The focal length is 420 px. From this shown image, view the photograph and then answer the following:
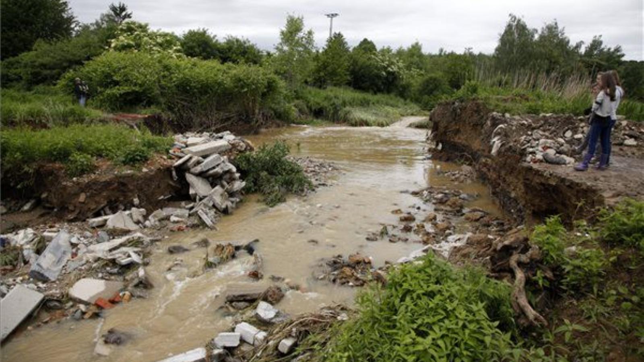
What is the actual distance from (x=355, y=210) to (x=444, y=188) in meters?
3.22

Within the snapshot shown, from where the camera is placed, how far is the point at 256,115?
70.0 feet

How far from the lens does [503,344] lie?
285 centimetres

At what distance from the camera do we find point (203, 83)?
18359 millimetres

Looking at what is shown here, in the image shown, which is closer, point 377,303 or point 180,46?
point 377,303

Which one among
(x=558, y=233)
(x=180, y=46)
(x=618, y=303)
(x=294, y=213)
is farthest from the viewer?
(x=180, y=46)

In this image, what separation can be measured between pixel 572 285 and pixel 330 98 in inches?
1021

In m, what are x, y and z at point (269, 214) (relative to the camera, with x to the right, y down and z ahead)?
(-1.10, 0.70, 8.63)

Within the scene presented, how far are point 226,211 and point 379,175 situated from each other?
5.38 meters

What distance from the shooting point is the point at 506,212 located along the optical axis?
28.6ft

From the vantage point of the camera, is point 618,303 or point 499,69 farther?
point 499,69

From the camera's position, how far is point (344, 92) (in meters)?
30.9

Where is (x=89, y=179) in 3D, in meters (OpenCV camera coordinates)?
(-4.28, -0.03, 7.69)

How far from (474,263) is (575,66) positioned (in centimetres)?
2384

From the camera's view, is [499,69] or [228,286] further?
[499,69]

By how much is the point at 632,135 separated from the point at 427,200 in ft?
14.7

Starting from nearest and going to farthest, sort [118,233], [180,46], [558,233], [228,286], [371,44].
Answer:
[558,233] → [228,286] → [118,233] → [180,46] → [371,44]

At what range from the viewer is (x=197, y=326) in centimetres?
477

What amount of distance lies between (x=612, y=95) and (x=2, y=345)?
8.60 meters

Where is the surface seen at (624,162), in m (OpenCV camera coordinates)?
(5.38, -0.33, 7.43)

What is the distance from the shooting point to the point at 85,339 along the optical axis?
455 centimetres

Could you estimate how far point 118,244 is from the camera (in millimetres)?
6602

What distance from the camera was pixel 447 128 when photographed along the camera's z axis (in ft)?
49.8
